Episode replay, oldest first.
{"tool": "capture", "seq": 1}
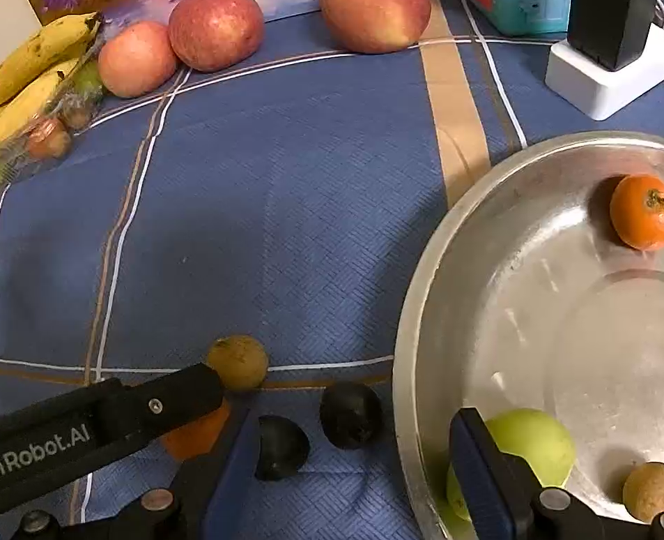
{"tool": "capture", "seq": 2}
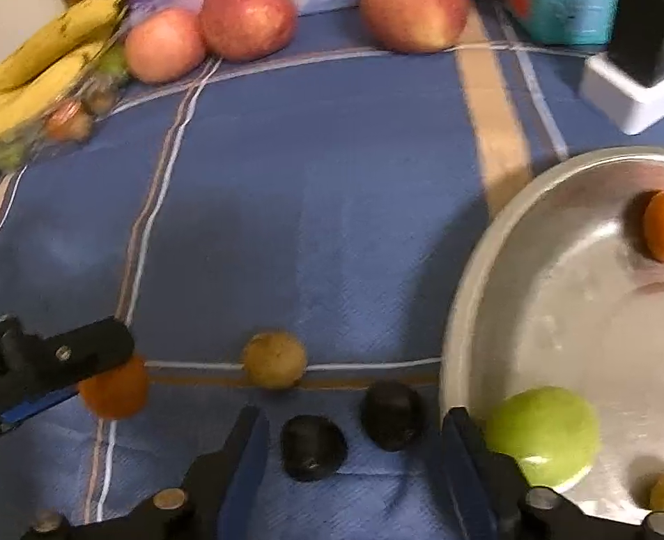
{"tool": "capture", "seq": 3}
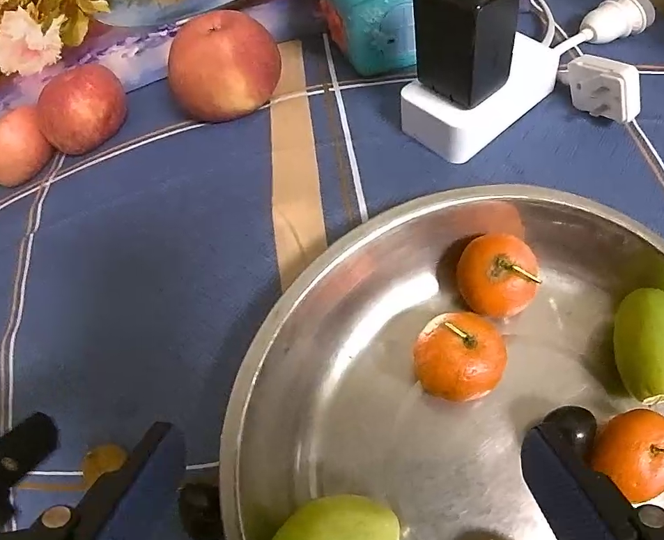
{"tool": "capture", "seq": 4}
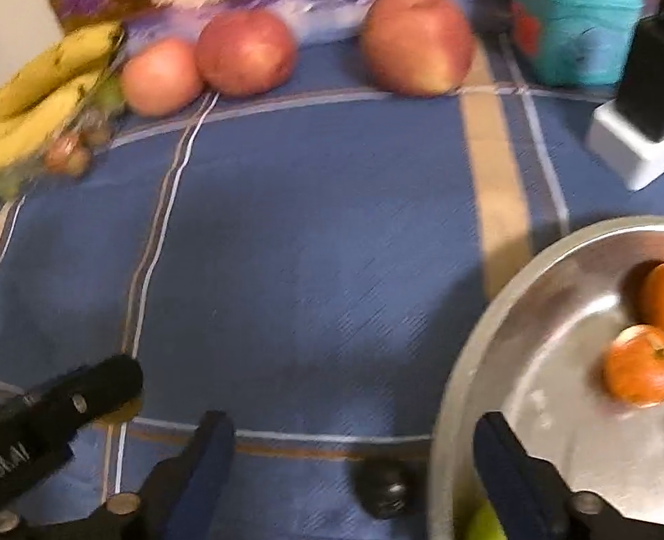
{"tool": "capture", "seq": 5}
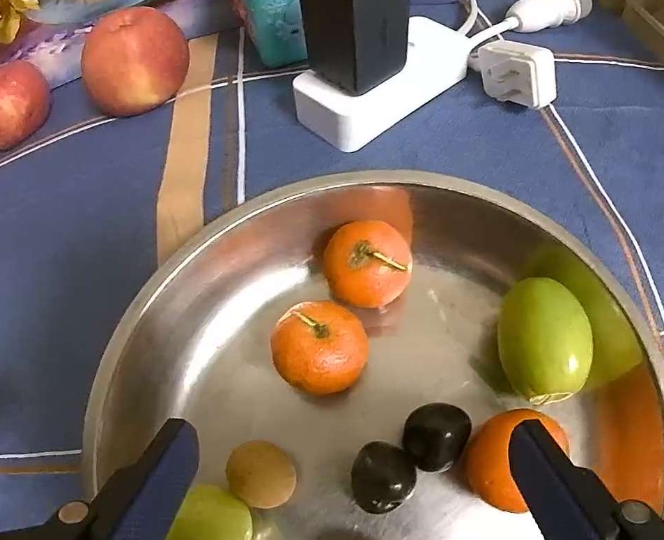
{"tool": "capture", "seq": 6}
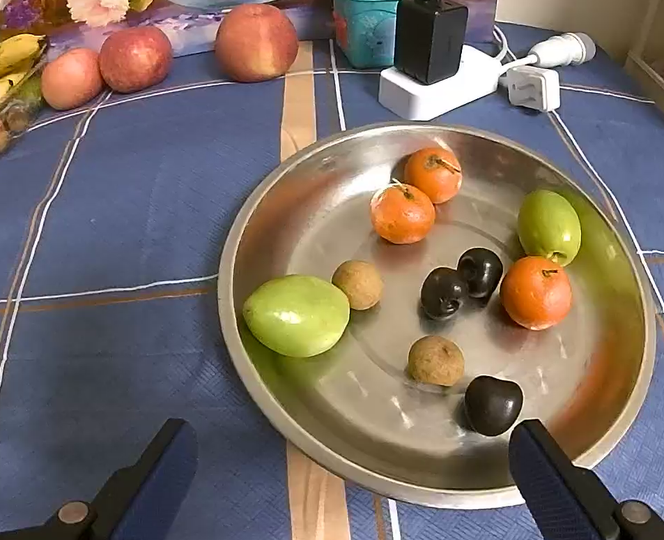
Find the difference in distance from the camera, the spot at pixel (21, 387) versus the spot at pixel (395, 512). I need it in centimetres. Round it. 4cm
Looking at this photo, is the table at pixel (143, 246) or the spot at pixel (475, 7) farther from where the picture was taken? The spot at pixel (475, 7)
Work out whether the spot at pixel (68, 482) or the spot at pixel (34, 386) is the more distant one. The spot at pixel (34, 386)
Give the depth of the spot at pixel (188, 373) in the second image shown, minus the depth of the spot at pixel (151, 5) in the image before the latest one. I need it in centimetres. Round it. -8cm
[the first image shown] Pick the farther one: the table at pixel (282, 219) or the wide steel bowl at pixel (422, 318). The table
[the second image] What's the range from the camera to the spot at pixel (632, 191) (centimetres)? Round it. 17cm
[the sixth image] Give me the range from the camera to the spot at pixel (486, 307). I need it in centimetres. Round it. 23cm
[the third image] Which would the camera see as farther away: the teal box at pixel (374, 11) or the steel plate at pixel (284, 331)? The teal box
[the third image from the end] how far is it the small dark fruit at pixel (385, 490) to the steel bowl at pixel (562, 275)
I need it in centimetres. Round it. 12cm
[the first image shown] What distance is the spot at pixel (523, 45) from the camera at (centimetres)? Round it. 26cm
